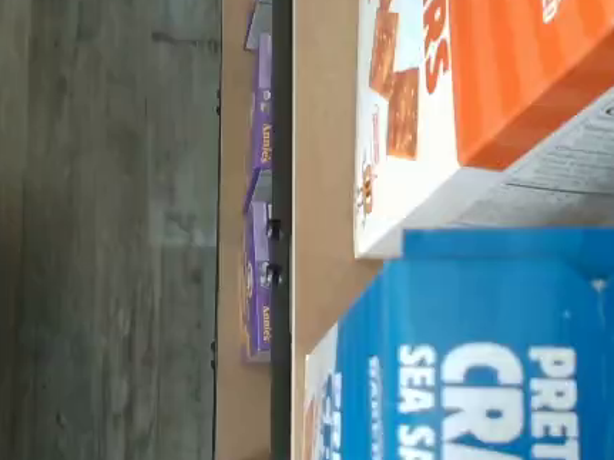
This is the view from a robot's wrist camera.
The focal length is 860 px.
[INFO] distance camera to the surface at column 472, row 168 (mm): 206
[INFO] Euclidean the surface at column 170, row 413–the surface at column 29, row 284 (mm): 220
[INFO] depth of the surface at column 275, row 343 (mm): 376
